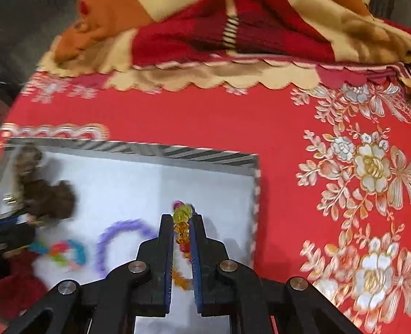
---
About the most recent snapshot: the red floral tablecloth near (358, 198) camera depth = 6.9 inches.
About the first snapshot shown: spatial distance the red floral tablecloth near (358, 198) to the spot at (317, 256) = 2.6 inches.
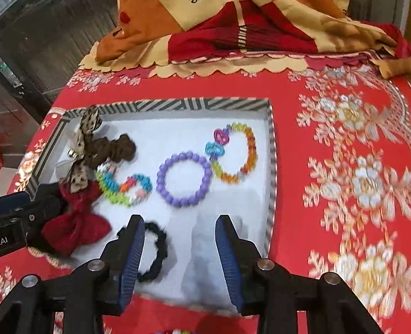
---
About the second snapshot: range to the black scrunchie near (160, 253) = 7.9 inches.
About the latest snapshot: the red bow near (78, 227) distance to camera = 8.9 inches.
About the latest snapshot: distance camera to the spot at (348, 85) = 11.6 inches.
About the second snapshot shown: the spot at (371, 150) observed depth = 9.3 inches.
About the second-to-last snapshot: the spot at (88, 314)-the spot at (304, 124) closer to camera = The spot at (88, 314).
